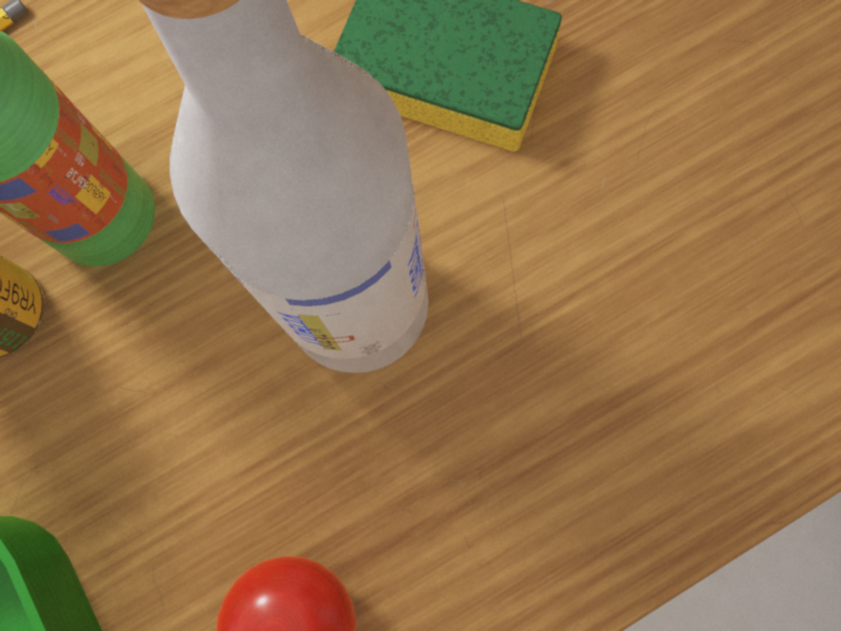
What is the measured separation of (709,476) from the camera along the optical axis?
41.9 cm

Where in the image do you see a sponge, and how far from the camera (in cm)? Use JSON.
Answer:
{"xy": [457, 61], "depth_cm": 44.4}

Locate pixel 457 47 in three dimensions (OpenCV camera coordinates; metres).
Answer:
(0.020, -0.142, 0.446)

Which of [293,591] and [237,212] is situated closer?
[237,212]

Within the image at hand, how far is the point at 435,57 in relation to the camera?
1.459 feet

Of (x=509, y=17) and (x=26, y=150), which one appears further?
(x=509, y=17)

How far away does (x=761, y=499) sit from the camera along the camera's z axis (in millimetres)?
415

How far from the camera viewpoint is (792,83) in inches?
18.38

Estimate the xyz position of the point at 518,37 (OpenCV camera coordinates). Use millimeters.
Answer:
(52, -147, 445)

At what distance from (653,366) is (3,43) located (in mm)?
328

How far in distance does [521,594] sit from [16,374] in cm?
28.6

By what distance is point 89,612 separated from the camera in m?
0.413

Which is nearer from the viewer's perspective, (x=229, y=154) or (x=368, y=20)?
(x=229, y=154)

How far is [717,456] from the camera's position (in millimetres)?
421

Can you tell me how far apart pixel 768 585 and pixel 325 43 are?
1.011 metres

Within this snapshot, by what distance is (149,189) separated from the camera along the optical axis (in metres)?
0.468

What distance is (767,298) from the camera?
1.440 feet

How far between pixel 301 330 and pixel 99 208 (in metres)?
0.133
